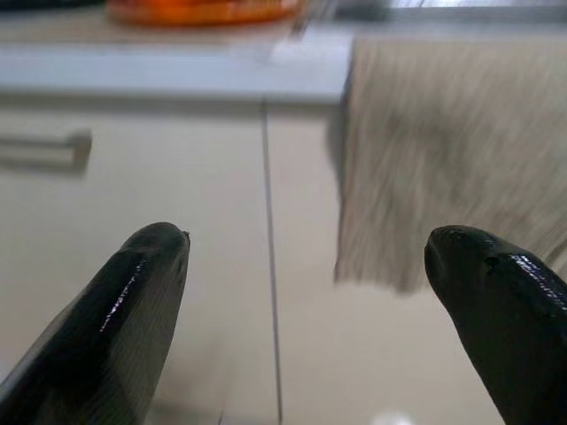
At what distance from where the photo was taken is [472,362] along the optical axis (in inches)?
3.33

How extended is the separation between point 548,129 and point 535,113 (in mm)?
17

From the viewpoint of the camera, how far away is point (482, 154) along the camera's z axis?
0.893 ft

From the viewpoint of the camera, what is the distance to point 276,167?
34.5 centimetres

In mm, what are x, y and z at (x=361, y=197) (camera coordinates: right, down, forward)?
(77, -9, 330)

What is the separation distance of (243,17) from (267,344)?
0.436 meters

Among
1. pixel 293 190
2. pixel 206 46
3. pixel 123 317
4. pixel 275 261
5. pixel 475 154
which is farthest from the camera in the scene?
pixel 275 261

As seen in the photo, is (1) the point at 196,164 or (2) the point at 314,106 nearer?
(2) the point at 314,106

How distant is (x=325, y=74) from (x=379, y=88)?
0.043 m

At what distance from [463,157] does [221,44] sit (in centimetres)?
22.7

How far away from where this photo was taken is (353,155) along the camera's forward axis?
301mm

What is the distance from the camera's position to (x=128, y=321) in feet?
0.205

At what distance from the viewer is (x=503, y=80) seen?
0.244 metres

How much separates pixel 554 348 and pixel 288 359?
0.528m

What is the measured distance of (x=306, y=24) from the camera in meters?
0.389

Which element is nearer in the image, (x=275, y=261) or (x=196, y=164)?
(x=196, y=164)

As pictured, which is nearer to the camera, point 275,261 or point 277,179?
point 277,179

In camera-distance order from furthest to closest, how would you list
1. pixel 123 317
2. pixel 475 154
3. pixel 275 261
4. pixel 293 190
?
pixel 275 261 → pixel 293 190 → pixel 475 154 → pixel 123 317

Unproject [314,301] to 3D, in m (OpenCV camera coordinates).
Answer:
(0.046, 0.120, 0.449)

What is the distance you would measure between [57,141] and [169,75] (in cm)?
16.1

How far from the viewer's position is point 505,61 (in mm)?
245

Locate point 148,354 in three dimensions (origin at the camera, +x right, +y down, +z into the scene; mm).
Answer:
(-27, 30, 73)

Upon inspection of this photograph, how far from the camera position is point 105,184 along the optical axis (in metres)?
0.393
